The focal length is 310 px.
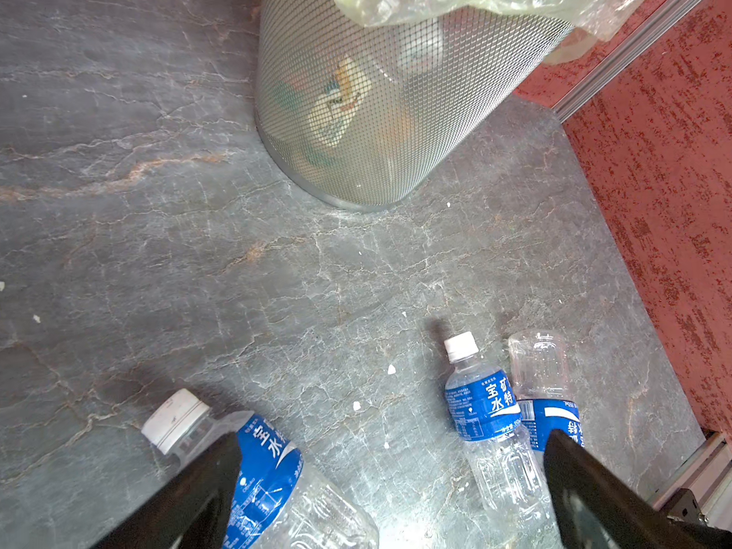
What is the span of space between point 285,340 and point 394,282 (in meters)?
0.13

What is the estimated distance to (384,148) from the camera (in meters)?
0.27

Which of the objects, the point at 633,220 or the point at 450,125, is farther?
the point at 633,220

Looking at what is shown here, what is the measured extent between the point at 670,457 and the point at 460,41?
63.3cm

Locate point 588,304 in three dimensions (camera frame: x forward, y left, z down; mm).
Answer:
(495, -381, 47)

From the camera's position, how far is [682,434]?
0.48 m

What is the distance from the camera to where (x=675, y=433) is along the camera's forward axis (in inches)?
18.45

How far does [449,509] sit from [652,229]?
690 mm

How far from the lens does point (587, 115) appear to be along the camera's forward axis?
2.330ft

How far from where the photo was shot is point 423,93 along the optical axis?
220 millimetres

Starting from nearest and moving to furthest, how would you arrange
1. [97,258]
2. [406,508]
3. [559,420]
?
[97,258] → [406,508] → [559,420]

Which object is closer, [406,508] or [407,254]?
[406,508]

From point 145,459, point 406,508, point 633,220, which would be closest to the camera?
point 145,459

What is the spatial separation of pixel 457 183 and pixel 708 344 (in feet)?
1.91

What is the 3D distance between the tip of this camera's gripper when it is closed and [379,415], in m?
0.21

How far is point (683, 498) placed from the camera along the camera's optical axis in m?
0.40

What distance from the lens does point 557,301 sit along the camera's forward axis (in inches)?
18.18

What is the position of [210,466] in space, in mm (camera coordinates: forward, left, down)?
(83, 39, 46)

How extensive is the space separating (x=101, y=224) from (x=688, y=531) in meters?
0.67

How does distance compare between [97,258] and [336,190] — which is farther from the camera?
[336,190]

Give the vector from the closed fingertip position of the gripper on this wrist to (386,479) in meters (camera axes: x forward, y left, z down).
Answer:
(0.179, -0.012, 0.118)

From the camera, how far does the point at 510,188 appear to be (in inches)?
20.32

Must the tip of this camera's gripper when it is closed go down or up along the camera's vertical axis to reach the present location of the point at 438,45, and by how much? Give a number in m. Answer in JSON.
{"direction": "up", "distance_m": 0.185}

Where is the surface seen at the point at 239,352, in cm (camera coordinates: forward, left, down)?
(26.4, 10.2, 5.9)

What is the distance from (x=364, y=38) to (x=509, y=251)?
0.36 m

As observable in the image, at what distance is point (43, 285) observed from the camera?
0.23 m

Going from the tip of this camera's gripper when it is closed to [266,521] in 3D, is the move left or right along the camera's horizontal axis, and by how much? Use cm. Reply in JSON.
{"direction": "left", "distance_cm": 6.3}
